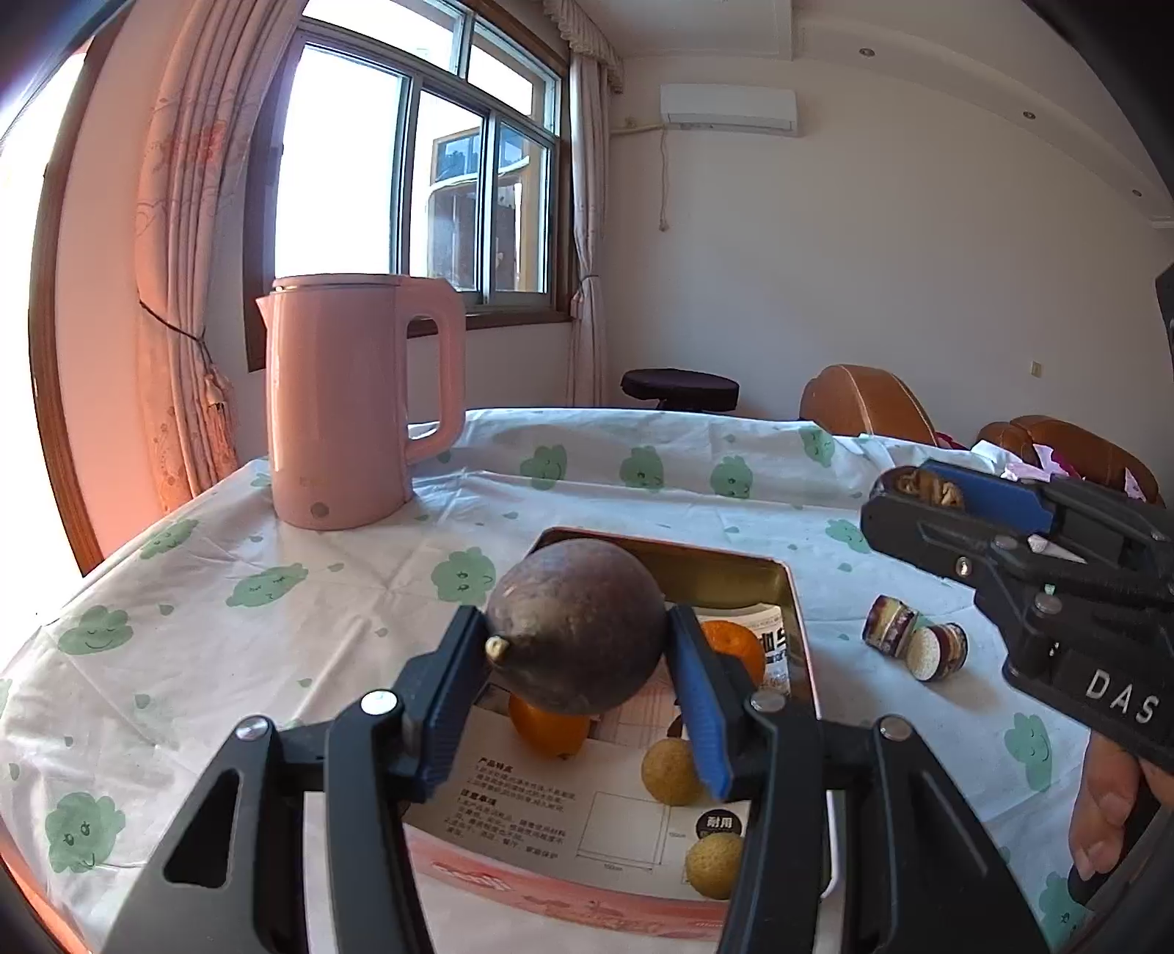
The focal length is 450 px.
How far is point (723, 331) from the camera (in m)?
2.31
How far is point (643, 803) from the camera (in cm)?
15.2
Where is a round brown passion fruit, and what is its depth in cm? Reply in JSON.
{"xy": [577, 617], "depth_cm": 10.0}
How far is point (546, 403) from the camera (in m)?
2.25
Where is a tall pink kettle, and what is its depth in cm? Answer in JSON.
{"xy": [336, 392], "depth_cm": 31.8}
